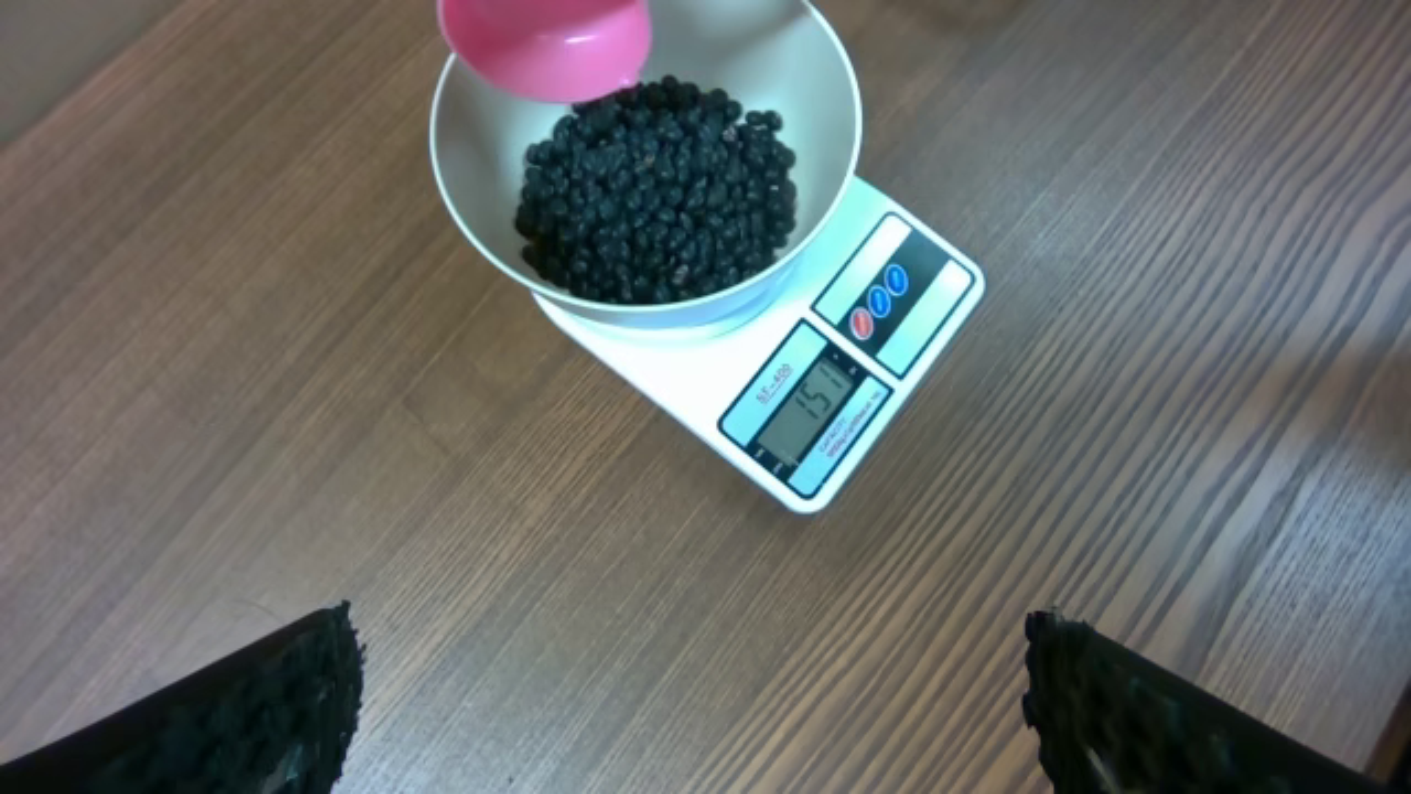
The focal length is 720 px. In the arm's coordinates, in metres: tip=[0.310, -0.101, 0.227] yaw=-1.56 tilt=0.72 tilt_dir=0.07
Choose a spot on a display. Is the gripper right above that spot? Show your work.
Display: pixel (816, 400)
Where the gripper would land: (730, 610)
Error right in the picture ≈ 0.040 m
Error up in the picture ≈ 0.095 m
Picture right, in the arm's axes = (cos(yaw), sin(yaw)) = (cos(-1.56), sin(-1.56)) = (0.011, -1.000)
Picture up, in the arm's axes = (-sin(yaw), cos(yaw)) = (1.000, 0.011)
Move = error right * picture right + error up * picture up = 0.040 * (0.011, -1.000) + 0.095 * (1.000, 0.011) = (0.095, -0.039) m
Target = tip + move = (0.310, -0.101) + (0.095, -0.039) = (0.405, -0.140) m
Distance to move = sqrt(0.095^2 + (-0.039)^2) = 0.103 m
Lined up (within 0.02 m)? 0.103 >= 0.02, so no
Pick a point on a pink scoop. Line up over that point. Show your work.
Pink scoop: pixel (561, 51)
Where the gripper would land: (730, 610)
Error right in the picture ≈ -0.062 m
Error up in the picture ≈ 0.203 m
Picture right, in the arm's axes = (cos(yaw), sin(yaw)) = (cos(-1.56), sin(-1.56)) = (0.011, -1.000)
Picture up, in the arm's axes = (-sin(yaw), cos(yaw)) = (1.000, 0.011)
Move = error right * picture right + error up * picture up = -0.062 * (0.011, -1.000) + 0.203 * (1.000, 0.011) = (0.202, 0.064) m
Target = tip + move = (0.310, -0.101) + (0.202, 0.064) = (0.512, -0.037) m
Distance to move = sqrt(0.202^2 + 0.064^2) = 0.212 m
Already lined up (within 0.02 m)? 0.212 >= 0.02, so no
